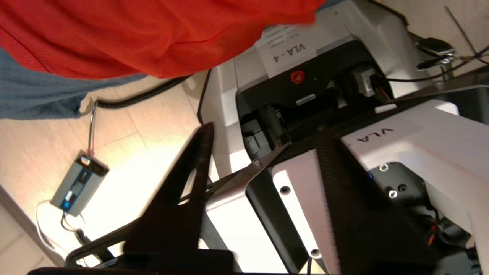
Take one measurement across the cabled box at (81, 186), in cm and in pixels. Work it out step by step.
Real span: about 11.4 cm
Opposite edges: (65, 176), (93, 194)
Span in pixels = sqrt((93 - 65)^2 + (194 - 176)^2) = 33 px
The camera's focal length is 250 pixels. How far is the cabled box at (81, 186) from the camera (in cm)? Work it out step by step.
Depth = focal length * real span / span in pixels = 250 * 11.4 / 33 = 86.4 cm
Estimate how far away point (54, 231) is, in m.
1.01
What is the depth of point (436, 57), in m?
0.34
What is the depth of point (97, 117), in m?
0.82
